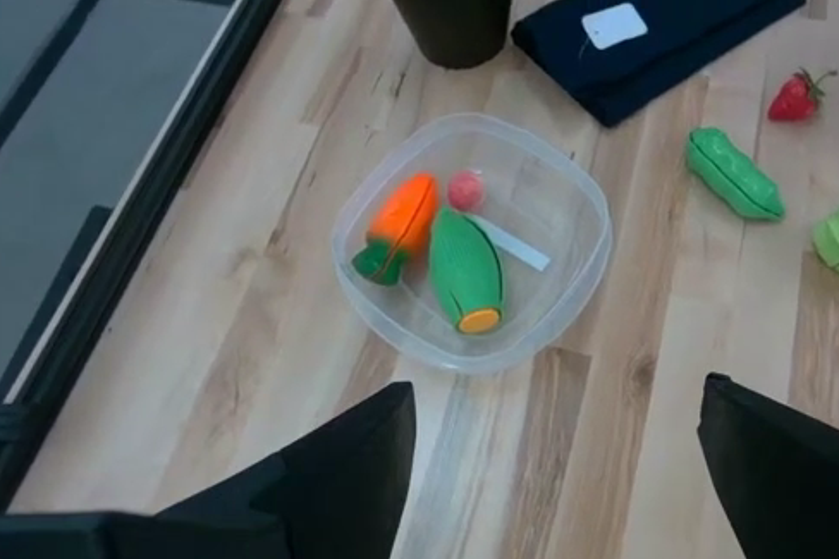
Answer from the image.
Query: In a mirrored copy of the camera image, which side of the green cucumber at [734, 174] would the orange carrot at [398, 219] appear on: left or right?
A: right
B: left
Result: A
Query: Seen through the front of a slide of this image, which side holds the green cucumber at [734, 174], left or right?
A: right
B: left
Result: A
